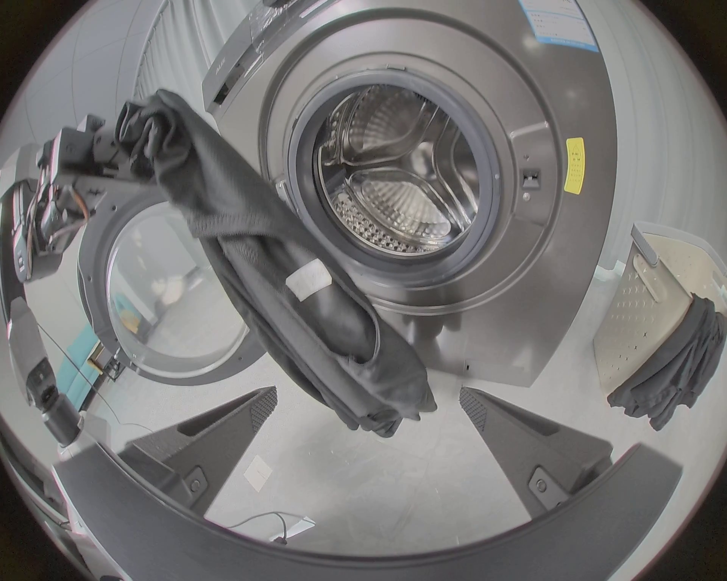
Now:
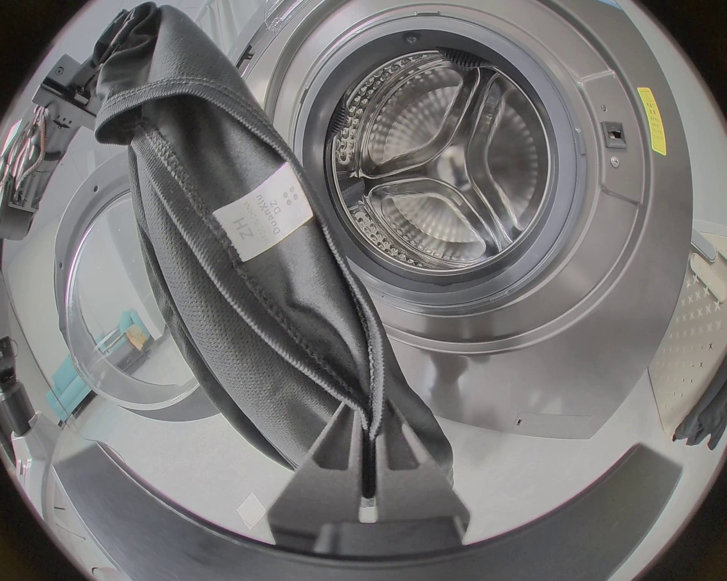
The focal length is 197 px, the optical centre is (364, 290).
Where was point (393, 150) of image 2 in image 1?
[371, 141]
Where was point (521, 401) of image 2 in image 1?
[466, 350]
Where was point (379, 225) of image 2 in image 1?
[359, 205]
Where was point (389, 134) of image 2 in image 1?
[366, 128]
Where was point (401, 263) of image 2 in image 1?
[376, 248]
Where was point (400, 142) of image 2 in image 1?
[377, 134]
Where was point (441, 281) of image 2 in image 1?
[405, 263]
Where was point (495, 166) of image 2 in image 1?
[459, 160]
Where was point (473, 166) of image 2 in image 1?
[440, 160]
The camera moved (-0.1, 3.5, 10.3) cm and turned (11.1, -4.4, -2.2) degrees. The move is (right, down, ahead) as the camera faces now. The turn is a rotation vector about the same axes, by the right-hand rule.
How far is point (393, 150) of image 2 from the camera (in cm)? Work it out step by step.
Same point in image 1: (371, 141)
Lens distortion: too large to triangulate
Depth ≈ 42.4 cm
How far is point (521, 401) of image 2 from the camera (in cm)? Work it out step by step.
Same point in image 1: (466, 350)
Lens distortion: too large to triangulate
Depth ≈ 21.9 cm
